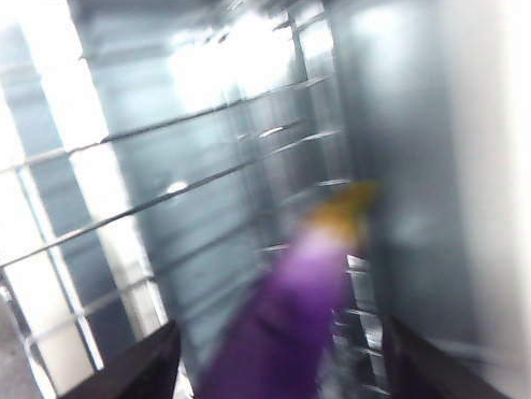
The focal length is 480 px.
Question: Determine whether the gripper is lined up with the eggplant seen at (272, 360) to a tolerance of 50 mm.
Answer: Yes

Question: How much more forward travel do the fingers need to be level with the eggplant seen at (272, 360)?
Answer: 32 mm

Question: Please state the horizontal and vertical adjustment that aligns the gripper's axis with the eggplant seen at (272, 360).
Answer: Left: 4 mm and down: 32 mm

